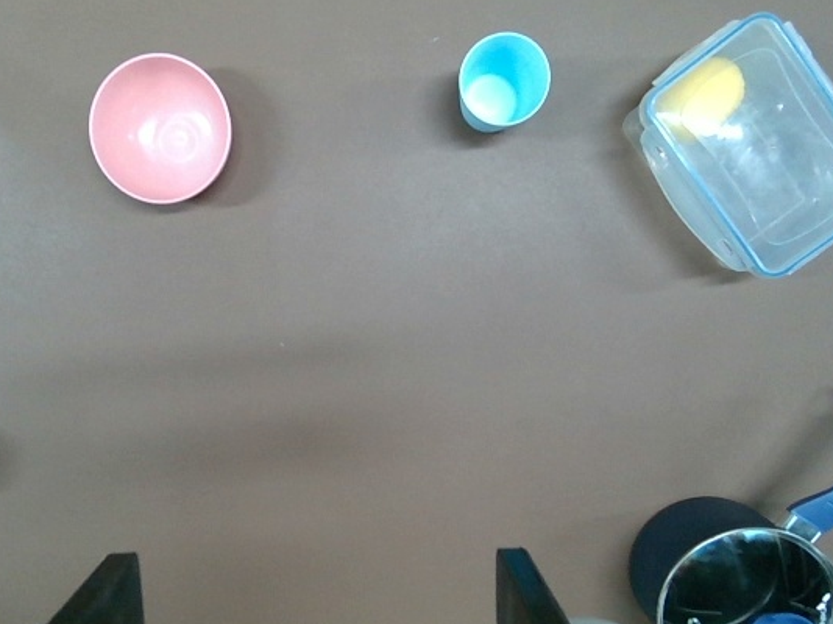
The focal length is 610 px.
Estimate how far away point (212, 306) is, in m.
0.63
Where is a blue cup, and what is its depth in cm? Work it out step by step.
Position in the image: (504, 78)
Edges: (459, 82), (549, 82)
Apparent size = 549 − 459 = 90 px
Real size ≈ 8.3 cm
Depth = focal length × real size / apparent size = 610 × 8.3 / 90 = 56.3 cm
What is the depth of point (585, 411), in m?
0.62
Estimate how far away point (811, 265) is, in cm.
59.0
